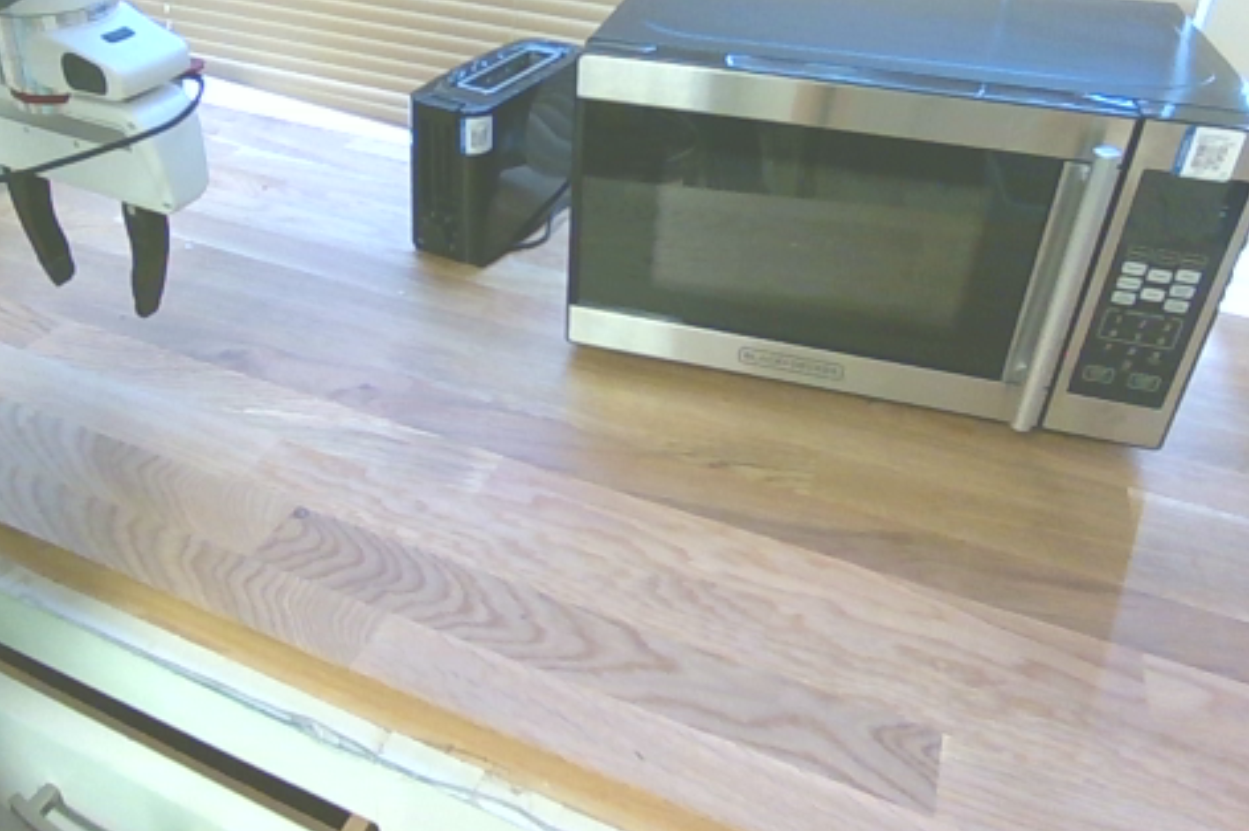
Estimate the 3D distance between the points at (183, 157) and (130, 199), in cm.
5.9
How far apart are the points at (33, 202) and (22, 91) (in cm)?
10.3
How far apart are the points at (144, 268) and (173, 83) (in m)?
0.137
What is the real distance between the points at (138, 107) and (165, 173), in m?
0.043
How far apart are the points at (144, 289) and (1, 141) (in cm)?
13.6
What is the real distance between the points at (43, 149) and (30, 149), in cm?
1.3
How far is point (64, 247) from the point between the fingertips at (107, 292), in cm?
4.7
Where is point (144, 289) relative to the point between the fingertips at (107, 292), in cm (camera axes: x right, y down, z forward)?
4.1, -0.2, -4.0
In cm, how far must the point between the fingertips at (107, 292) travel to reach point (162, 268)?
6.2
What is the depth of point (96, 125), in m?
0.659
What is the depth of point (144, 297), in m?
0.725
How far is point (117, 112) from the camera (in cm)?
62.8
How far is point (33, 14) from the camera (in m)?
0.614
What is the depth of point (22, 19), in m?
0.611
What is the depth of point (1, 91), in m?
0.682
